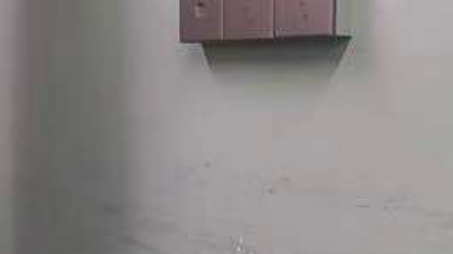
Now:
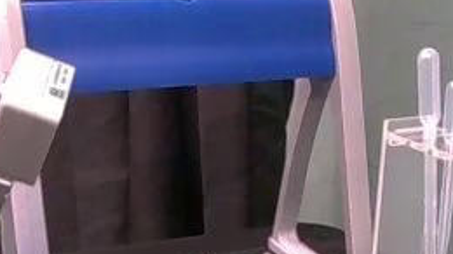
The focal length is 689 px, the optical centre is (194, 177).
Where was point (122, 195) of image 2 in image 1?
out of view
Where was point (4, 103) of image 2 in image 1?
out of view
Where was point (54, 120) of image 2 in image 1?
out of view
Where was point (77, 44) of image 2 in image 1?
out of view
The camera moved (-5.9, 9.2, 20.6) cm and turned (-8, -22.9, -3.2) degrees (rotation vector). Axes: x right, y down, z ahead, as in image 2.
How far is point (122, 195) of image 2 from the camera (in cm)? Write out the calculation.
In image 1: out of view, so can't triangulate
Estimated depth ≈ 111.0 cm
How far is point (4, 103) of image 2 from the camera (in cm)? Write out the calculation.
In image 1: out of view, so can't triangulate
Estimated depth ≈ 25.8 cm
